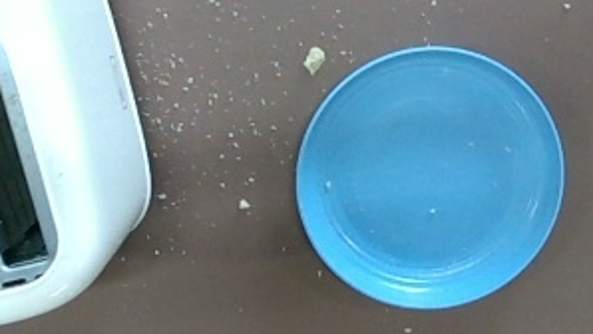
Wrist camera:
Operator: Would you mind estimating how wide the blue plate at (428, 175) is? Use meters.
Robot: 0.198 m.
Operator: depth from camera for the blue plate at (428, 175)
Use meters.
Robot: 0.583 m.
